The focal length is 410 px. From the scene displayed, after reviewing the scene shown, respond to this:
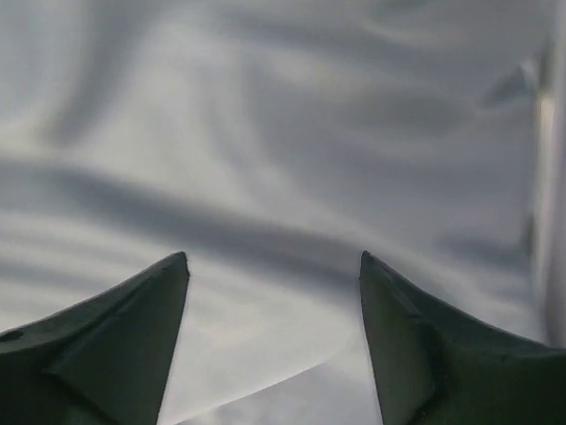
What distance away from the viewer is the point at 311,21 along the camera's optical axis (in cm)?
19.0

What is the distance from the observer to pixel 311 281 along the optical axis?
250 millimetres

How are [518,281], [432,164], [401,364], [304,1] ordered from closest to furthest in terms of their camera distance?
[401,364]
[304,1]
[432,164]
[518,281]

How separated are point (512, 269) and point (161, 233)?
220mm

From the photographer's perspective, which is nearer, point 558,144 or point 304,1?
point 304,1

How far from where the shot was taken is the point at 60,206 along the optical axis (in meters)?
0.216

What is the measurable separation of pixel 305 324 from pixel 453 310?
0.179 m

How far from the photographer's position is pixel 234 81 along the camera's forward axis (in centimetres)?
19.7

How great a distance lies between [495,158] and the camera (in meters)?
0.228

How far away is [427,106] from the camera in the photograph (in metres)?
0.212

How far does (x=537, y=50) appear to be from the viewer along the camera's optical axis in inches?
8.20

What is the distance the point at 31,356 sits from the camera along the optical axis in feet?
0.203

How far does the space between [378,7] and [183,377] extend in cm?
24.8

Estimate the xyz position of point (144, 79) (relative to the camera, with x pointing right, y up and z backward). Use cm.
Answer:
(-6.6, 6.3, -19.3)

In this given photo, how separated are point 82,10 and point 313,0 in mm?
103

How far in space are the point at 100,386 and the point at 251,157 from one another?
146 millimetres

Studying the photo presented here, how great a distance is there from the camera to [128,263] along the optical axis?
0.233 meters

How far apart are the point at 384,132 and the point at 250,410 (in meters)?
0.214

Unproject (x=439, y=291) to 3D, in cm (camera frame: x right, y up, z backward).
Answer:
(10.1, -5.1, -26.3)

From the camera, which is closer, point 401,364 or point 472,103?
point 401,364

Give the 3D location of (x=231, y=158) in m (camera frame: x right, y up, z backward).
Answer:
(-0.027, 0.028, -0.212)

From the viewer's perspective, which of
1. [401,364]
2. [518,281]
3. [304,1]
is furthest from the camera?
[518,281]

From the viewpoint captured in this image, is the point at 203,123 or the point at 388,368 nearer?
the point at 388,368
